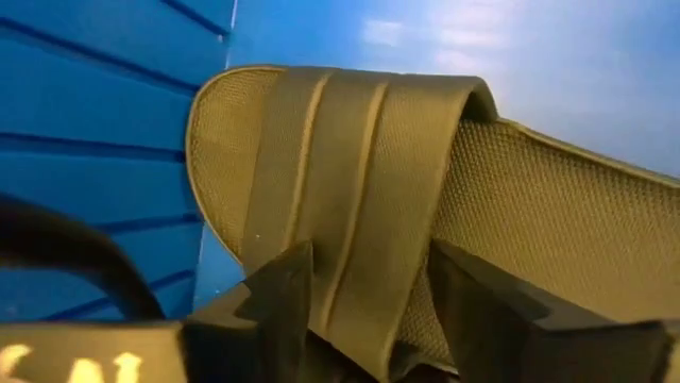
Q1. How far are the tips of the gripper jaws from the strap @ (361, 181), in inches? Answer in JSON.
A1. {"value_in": 0.9}

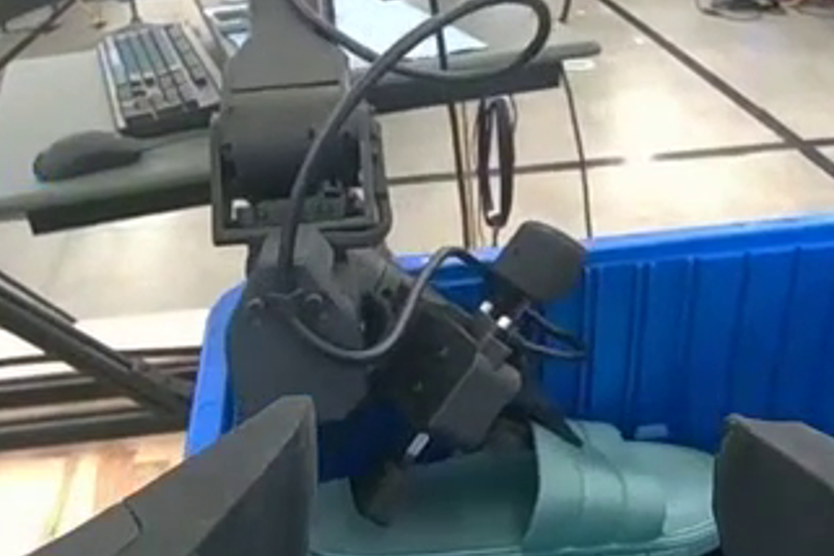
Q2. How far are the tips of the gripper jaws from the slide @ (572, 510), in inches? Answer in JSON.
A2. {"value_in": 14.7}

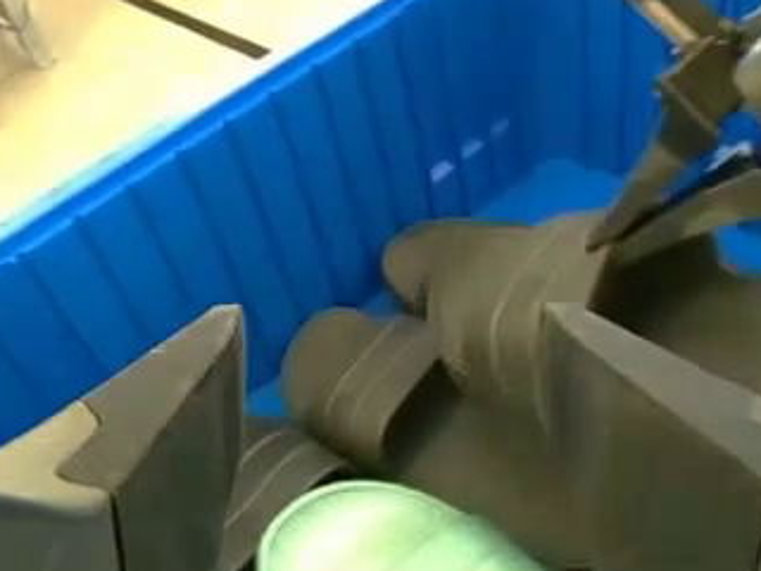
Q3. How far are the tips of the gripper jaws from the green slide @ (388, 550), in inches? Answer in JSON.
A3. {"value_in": 10.1}

